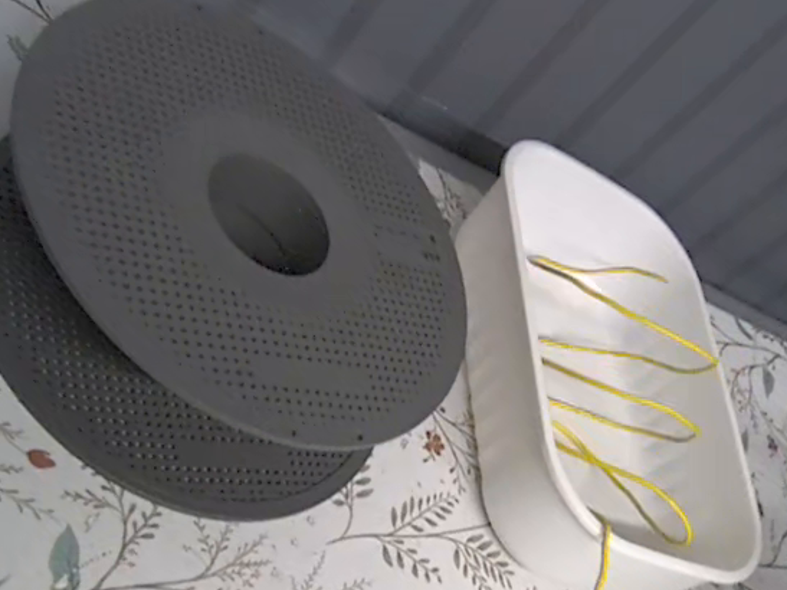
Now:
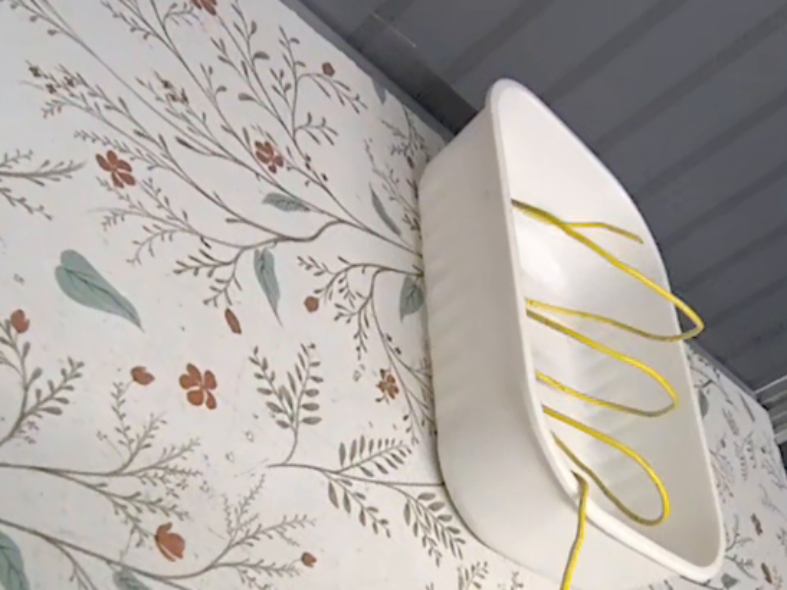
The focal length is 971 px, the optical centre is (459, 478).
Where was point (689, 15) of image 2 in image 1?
[699, 34]
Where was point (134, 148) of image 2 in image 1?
hidden
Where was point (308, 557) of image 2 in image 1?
out of view
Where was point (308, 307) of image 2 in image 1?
hidden
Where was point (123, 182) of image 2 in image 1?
hidden
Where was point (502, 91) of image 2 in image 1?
[519, 152]
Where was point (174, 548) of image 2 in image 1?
out of view
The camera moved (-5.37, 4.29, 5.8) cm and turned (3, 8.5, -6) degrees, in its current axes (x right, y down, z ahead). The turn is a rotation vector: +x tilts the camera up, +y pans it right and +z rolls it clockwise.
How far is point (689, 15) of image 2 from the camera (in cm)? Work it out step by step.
Same point in image 1: (699, 34)
Lens distortion: small, but non-square pixels can throw off triangulation
Depth by eye ≈ 57.3 cm
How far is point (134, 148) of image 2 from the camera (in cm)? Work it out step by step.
Same point in image 1: hidden, so can't triangulate
Depth by eye ≈ 36.2 cm
